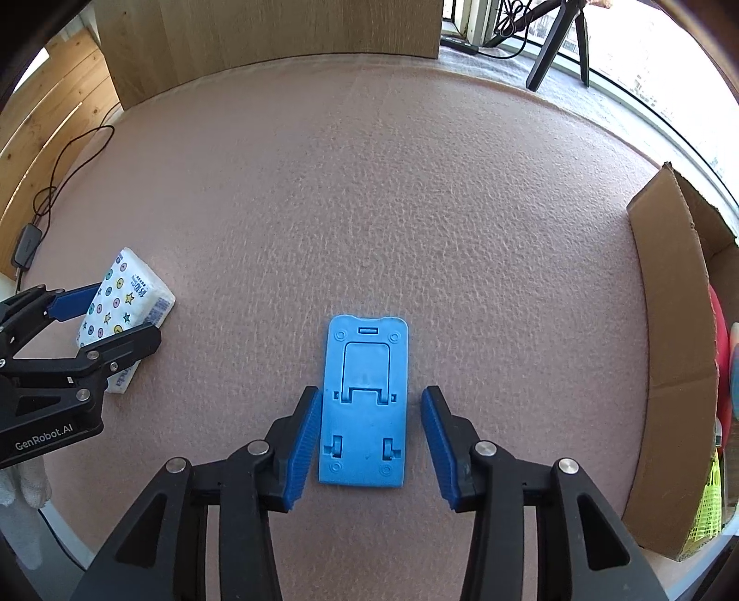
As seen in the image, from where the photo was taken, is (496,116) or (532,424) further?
(496,116)

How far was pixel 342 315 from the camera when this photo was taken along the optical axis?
12.7 centimetres

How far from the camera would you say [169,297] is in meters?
0.131

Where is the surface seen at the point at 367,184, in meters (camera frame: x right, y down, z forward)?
(-0.002, -0.080, 0.154)

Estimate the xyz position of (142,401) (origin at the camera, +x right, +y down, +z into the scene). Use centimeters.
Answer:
(-13.5, 4.7, 12.3)

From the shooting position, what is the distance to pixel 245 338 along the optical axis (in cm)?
13.1

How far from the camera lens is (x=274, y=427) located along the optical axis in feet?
0.287

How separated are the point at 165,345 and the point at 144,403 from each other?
1.53 inches

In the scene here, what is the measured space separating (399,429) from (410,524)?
1.92 inches

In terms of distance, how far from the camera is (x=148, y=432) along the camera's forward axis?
0.118m

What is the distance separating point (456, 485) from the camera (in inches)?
2.59

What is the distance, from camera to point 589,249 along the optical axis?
0.140m

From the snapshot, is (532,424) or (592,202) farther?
(592,202)

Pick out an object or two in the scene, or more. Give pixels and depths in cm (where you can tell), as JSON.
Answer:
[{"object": "flat blue plastic phone stand", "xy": [366, 401], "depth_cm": 11.5}, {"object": "mat", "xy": [370, 208], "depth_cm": 14.9}, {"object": "tripod", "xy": [554, 41]}, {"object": "pack", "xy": [127, 297], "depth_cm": 11.1}, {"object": "open cardboard box", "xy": [670, 361]}, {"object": "adapter", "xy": [25, 246]}]

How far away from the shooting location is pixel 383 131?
16.9 centimetres

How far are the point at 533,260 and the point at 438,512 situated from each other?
139mm

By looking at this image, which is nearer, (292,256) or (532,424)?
(532,424)

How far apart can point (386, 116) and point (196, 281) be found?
0.576ft
